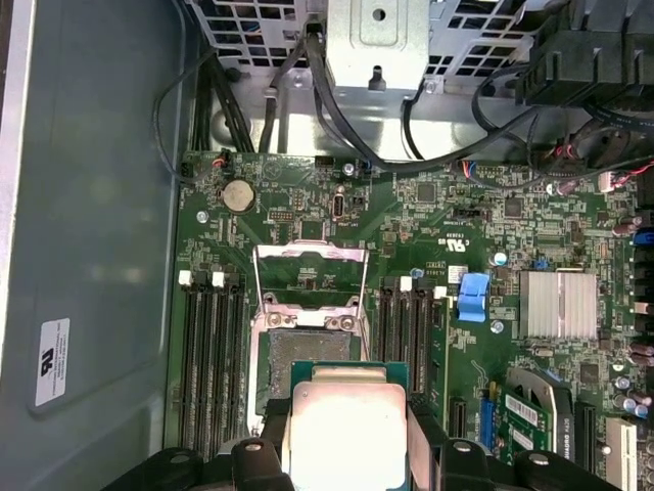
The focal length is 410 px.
The Euclidean distance from the blue clip at 471,306 to the motherboard at 496,291 measures 0.8 inches.
A gripper closing on the blue clip at 471,306 needs an opening of about 0.6 inches.
From one end to the other, the blue clip at 471,306 is roughly 1.2 inches.
